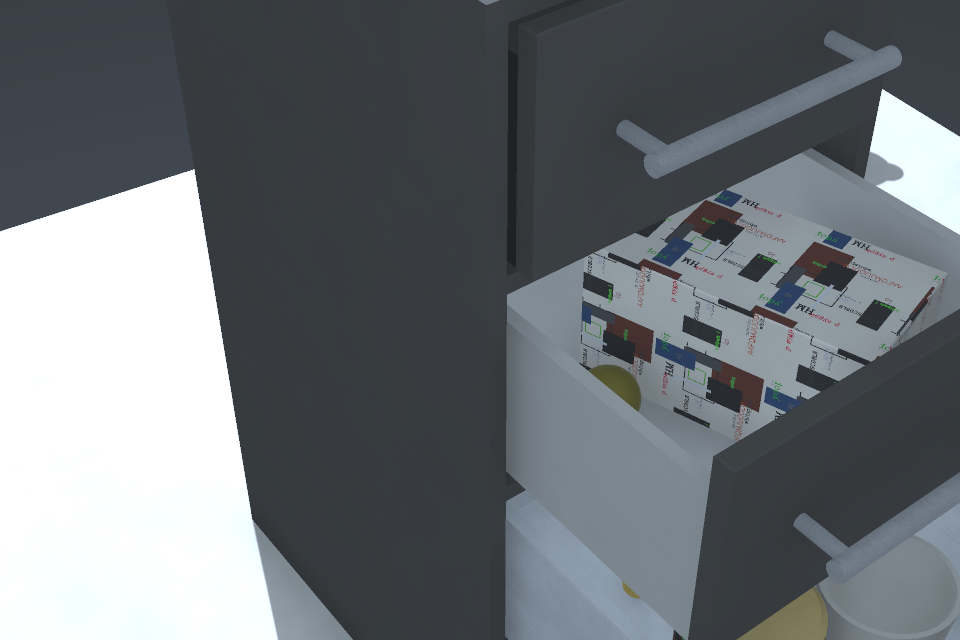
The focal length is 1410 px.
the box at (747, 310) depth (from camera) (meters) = 0.694
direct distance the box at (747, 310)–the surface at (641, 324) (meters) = 0.068
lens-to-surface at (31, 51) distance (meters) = 3.422
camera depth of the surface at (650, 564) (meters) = 0.652
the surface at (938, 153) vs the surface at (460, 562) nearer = surface at (460, 562)
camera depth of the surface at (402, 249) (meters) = 0.690
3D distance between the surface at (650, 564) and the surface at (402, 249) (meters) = 0.192
